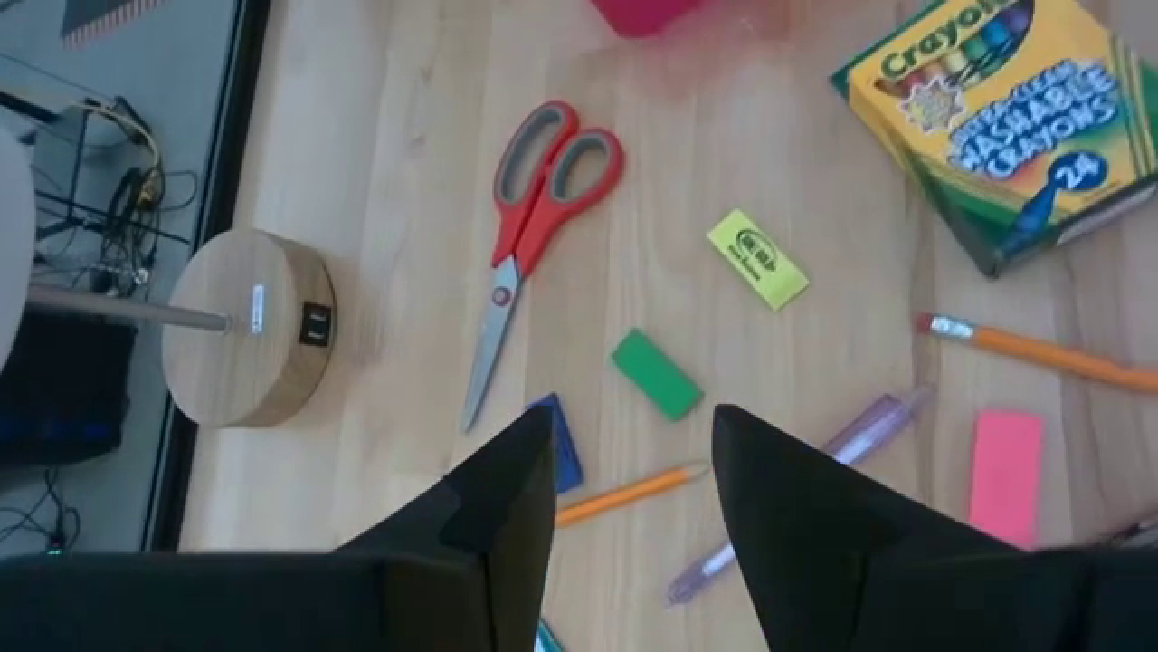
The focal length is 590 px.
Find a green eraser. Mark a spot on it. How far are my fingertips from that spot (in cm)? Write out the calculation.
Where the fingertips would meet: pixel (638, 434), depth ≈ 11.0 cm
Green eraser: pixel (654, 373), depth ≈ 28.0 cm
Ahead = object depth − fingertip depth = 28.0 − 11.0 = 17.0 cm
Right of the fingertips ≈ 2.4 cm
Down from the fingertips ≈ 0.1 cm
Straight-line distance = √(ahead² + right² + down²) = √(17.0² + 2.4² + 0.1²) = 17.2 cm
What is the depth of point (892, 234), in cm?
24.7
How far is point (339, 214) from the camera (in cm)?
41.8
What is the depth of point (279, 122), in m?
0.47
